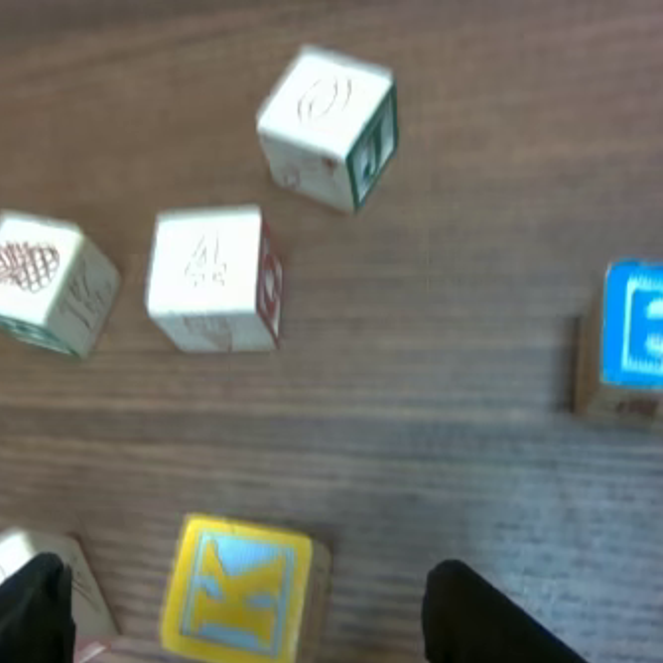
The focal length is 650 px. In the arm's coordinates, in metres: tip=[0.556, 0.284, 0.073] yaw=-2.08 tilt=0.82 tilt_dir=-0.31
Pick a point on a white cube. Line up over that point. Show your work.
White cube: pixel (330, 110)
Going straight down, the gripper lands at: (309, 595)
Error right in the picture ≈ 0.008 m
Error up in the picture ≈ 0.129 m
Picture right, in the arm's axes = (cos(yaw), sin(yaw)) = (cos(-2.08), sin(-2.08)) = (-0.487, -0.873)
Picture up, in the arm's axes = (-sin(yaw), cos(yaw)) = (0.873, -0.487)
Move = error right * picture right + error up * picture up = 0.008 * (-0.487, -0.873) + 0.129 * (0.873, -0.487) = (0.109, -0.070) m
Target = tip + move = (0.556, 0.284) + (0.109, -0.070) = (0.665, 0.214) m
Distance to move = sqrt(0.109^2 + (-0.070)^2) = 0.130 m
Already lined up (within 0.02 m)? 0.130 >= 0.02, so no
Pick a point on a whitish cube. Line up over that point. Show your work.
Whitish cube: pixel (42, 280)
Going straight down, the gripper lands at: (309, 595)
Error right in the picture ≈ -0.076 m
Error up in the picture ≈ 0.083 m
Picture right, in the arm's axes = (cos(yaw), sin(yaw)) = (cos(-2.08), sin(-2.08)) = (-0.487, -0.873)
Picture up, in the arm's axes = (-sin(yaw), cos(yaw)) = (0.873, -0.487)
Move = error right * picture right + error up * picture up = -0.076 * (-0.487, -0.873) + 0.083 * (0.873, -0.487) = (0.109, 0.026) m
Target = tip + move = (0.556, 0.284) + (0.109, 0.026) = (0.665, 0.310) m
Distance to move = sqrt(0.109^2 + 0.026^2) = 0.112 m
Already lined up (within 0.02 m)? 0.112 >= 0.02, so no
